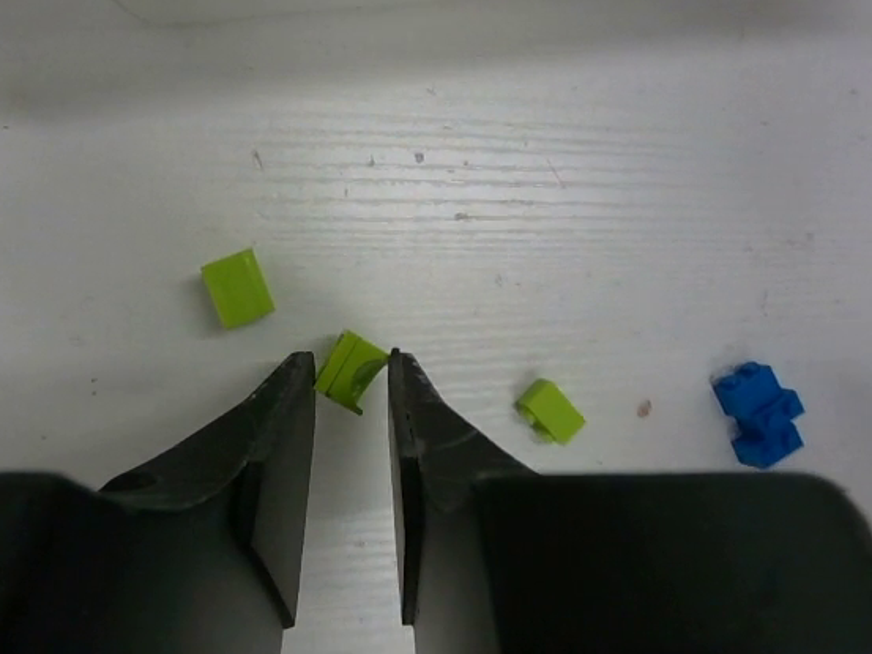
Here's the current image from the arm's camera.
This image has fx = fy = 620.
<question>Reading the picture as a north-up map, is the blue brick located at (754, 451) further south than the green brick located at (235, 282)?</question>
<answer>yes</answer>
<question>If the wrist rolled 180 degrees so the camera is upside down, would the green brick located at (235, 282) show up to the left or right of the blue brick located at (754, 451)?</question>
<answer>right</answer>
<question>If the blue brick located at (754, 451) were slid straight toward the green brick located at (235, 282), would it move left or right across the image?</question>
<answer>left</answer>
